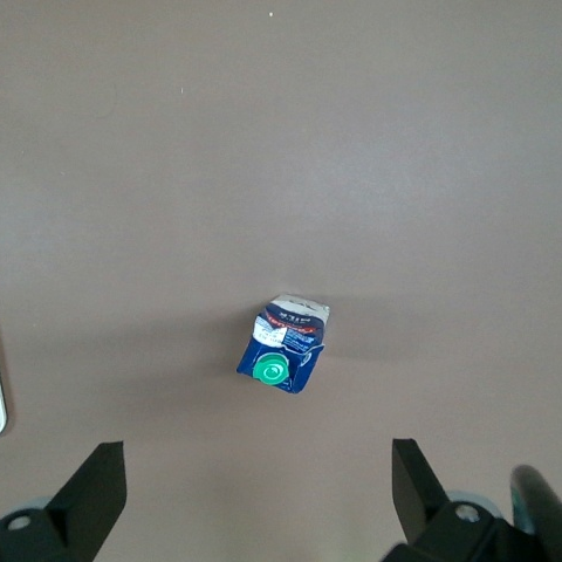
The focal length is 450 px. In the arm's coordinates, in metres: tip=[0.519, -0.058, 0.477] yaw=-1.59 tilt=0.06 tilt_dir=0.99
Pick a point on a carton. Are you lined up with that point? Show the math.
Carton: pixel (283, 344)
Spot straight below the gripper: (293, 305)
Gap right in the picture: about -0.007 m
Gap up in the picture: about -0.024 m
Picture right, in the arm's axes = (cos(yaw), sin(yaw)) = (cos(-1.59), sin(-1.59)) = (-0.019, -1.000)
Picture up, in the arm's axes = (-sin(yaw), cos(yaw)) = (1.000, -0.019)
Move = gap right * picture right + gap up * picture up = -0.007 * (-0.019, -1.000) + (-0.024) * (1.000, -0.019) = (-0.024, 0.007) m
Target = tip + move = (0.519, -0.058) + (-0.024, 0.007) = (0.495, -0.051) m
Length of the move = sqrt((-0.024)^2 + 0.007^2) = 0.025 m
Lined up (within 0.02 m)? 0.025 >= 0.02, so no
